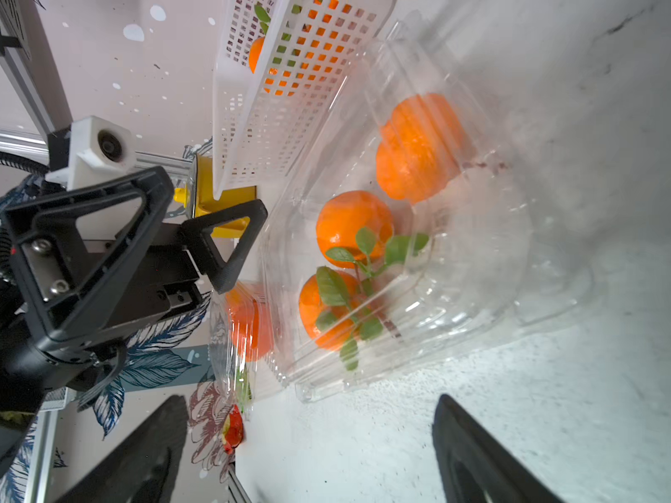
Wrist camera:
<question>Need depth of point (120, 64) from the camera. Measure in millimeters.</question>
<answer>about 488 mm</answer>
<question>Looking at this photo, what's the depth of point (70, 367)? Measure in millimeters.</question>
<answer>about 178 mm</answer>
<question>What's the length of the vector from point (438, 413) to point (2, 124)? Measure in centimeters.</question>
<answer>about 95.1 cm</answer>
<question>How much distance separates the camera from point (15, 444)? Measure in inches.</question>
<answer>about 6.7 in</answer>
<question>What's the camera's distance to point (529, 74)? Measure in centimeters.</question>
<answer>about 16.2 cm</answer>
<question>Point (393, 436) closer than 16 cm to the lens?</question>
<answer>no</answer>
